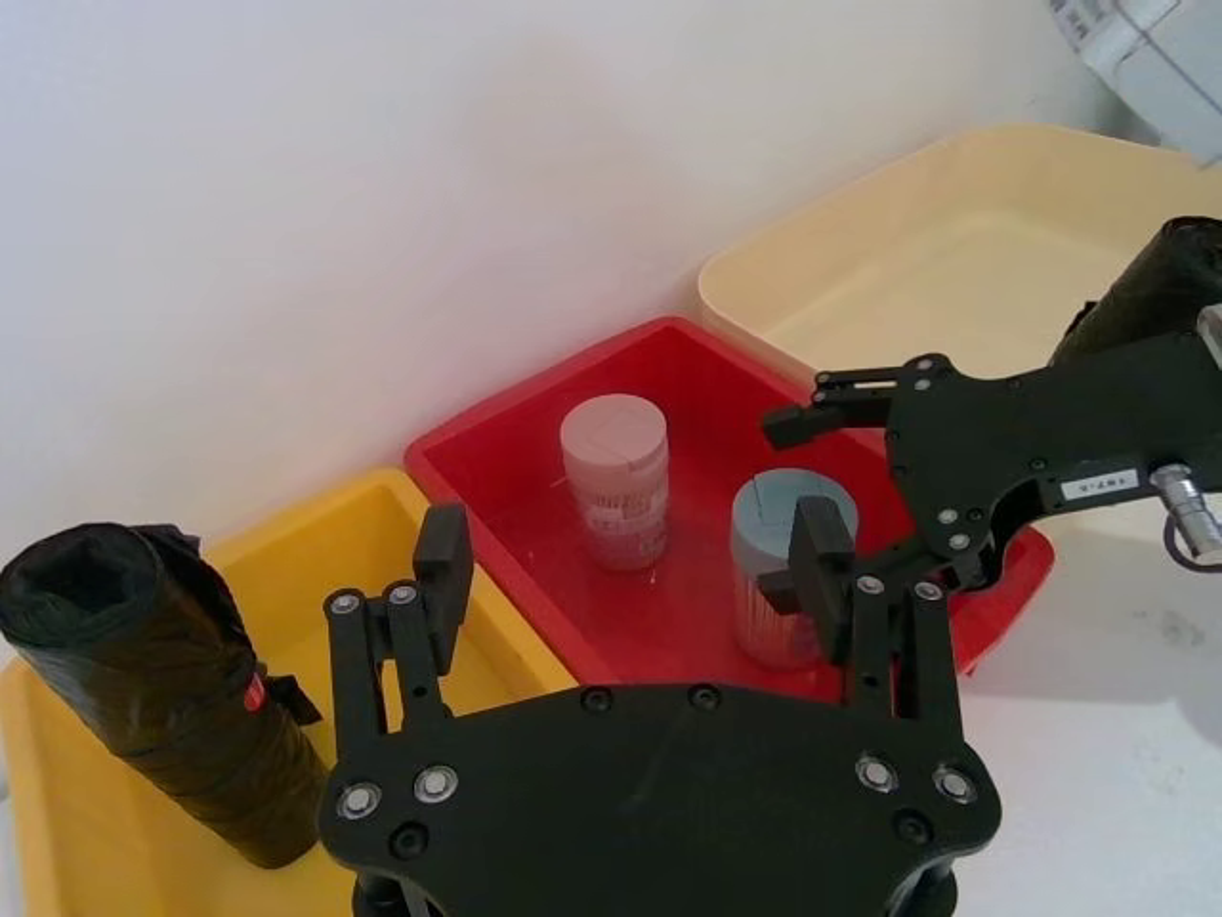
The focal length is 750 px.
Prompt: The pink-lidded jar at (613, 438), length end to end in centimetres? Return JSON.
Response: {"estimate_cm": 8.8}

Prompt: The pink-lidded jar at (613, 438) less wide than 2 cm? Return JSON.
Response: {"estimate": false}

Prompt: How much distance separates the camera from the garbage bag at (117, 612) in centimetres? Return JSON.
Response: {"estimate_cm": 19.3}

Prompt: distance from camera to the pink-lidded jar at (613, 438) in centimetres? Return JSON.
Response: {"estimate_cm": 34.0}

